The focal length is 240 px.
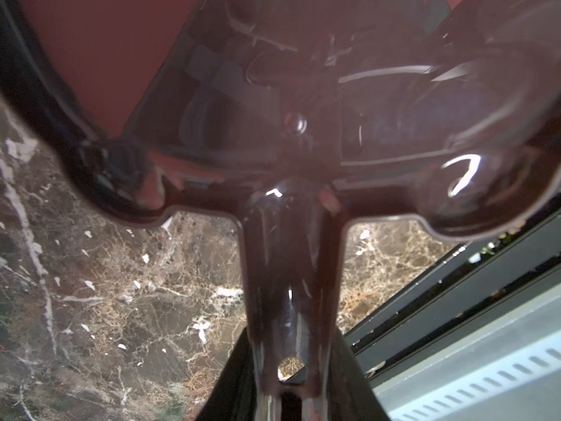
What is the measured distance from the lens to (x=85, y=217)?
13.8cm

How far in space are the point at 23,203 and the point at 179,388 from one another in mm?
196

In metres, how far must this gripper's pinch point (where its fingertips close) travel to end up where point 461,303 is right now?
0.112

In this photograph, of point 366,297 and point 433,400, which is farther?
point 433,400

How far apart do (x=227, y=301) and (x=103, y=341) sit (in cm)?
12.9

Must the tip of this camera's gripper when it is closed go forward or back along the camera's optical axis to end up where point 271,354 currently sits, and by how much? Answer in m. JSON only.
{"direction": "back", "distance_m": 0.031}

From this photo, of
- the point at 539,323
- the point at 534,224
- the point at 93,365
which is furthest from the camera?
the point at 93,365

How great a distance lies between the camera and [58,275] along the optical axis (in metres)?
0.168

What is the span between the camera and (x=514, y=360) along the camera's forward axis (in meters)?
0.152

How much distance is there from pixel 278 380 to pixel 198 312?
120mm

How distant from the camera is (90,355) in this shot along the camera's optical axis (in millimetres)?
223

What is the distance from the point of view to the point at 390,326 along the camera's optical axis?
155 mm

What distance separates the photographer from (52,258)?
0.160m

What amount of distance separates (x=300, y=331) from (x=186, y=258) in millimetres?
99

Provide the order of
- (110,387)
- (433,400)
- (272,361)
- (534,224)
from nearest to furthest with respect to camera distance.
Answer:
(272,361) < (534,224) < (433,400) < (110,387)

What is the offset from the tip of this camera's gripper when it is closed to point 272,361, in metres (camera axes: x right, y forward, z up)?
(-0.006, -0.029, 0.009)

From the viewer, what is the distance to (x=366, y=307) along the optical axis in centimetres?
14.8

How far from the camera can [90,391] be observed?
26.3 centimetres

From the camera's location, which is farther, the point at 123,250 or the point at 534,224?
the point at 123,250

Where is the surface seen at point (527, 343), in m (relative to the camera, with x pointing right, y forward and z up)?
(0.154, 0.142, -0.077)

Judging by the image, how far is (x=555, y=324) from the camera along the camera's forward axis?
13.1 cm

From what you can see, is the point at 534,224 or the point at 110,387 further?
the point at 110,387

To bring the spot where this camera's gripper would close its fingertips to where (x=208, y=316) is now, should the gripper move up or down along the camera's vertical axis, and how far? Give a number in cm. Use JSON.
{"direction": "down", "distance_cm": 2.1}

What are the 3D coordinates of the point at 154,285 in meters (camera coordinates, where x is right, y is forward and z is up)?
(-0.083, 0.161, -0.046)

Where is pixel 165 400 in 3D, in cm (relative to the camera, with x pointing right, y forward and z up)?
(-11.7, 25.3, -18.2)

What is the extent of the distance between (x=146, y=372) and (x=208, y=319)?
0.362 ft

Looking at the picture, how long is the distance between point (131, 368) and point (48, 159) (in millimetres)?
192
